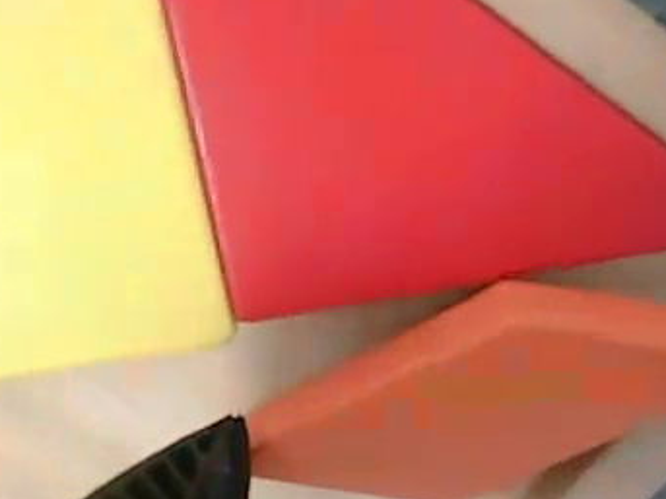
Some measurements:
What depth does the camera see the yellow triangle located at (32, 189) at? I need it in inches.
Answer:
4.4 in.
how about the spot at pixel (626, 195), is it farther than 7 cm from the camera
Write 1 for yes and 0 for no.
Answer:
1
